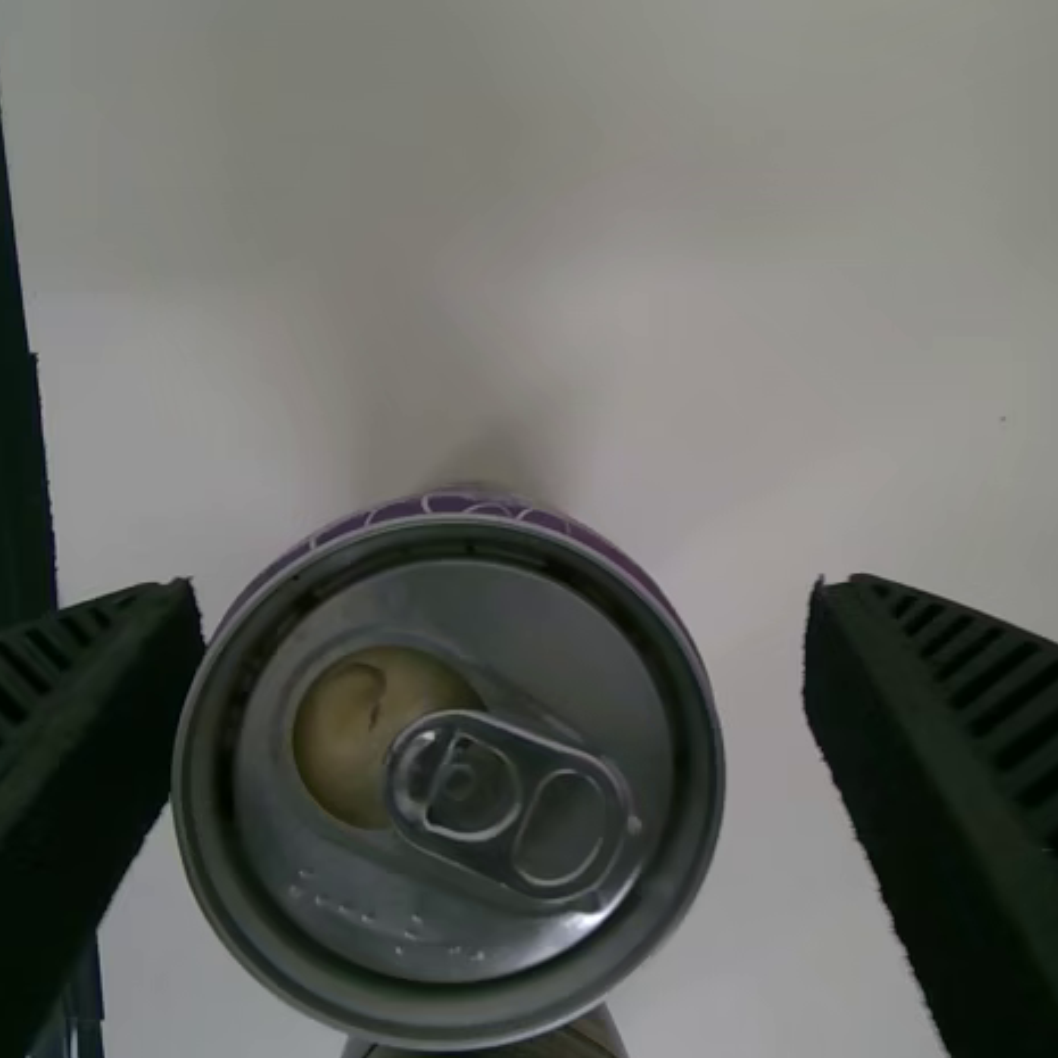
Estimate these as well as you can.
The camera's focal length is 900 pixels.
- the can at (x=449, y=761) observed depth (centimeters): 8.9
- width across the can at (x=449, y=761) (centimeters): 5.7
